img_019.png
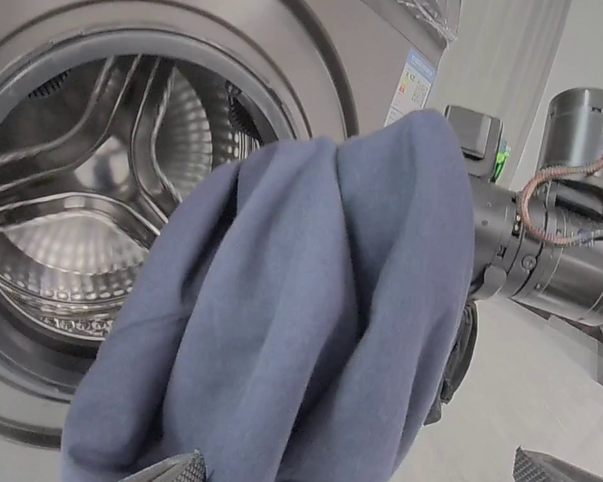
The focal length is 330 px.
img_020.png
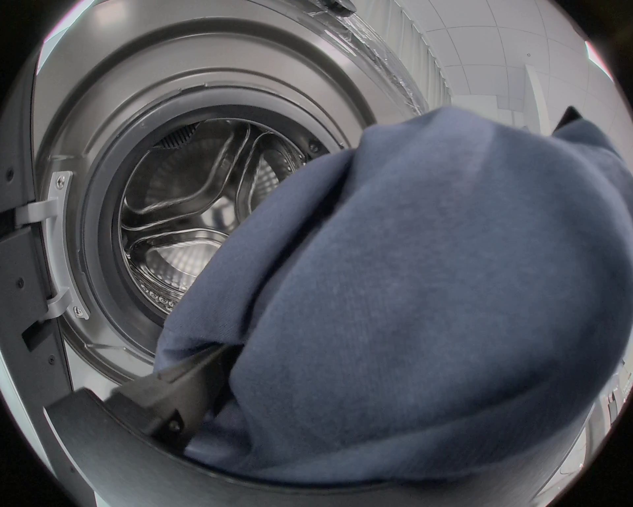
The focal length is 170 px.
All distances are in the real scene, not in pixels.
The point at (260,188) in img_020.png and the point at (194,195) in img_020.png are 6.4 in apart.
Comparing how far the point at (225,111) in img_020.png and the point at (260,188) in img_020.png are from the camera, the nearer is the point at (225,111) in img_020.png.
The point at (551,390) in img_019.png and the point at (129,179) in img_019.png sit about 61.2 in from each other.
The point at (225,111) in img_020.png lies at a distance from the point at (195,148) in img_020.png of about 11.5 in.
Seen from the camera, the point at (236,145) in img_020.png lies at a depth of 13.8 in.
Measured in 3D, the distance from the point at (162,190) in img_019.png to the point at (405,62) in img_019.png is 15.9 in.
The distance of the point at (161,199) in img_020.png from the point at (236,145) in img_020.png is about 8.5 in.
